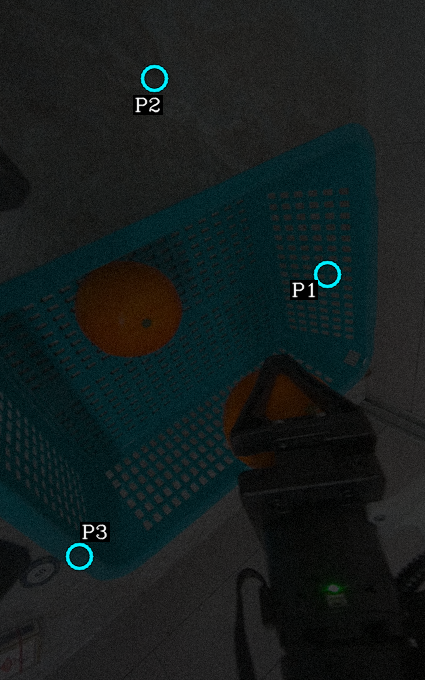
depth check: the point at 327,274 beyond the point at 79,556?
yes
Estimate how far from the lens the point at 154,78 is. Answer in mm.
288 mm
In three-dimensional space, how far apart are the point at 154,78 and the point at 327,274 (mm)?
217 mm
